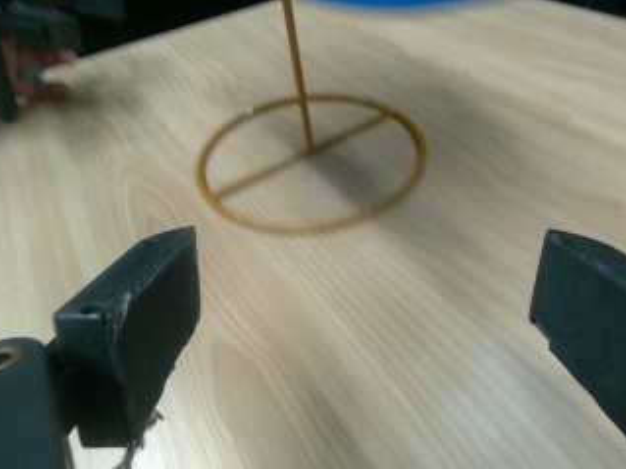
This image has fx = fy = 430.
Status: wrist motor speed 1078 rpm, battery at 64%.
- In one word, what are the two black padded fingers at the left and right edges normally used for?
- Gripping
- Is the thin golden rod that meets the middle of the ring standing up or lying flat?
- It is standing up, rising from the bar across the ring.
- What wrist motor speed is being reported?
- The reported wrist motor speed is 1078 rpm.
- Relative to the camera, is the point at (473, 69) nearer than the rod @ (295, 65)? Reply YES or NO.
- NO
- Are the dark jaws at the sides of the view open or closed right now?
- The jaws are open, with a wide gap between them.
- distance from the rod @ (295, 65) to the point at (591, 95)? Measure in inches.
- 9.1 inches
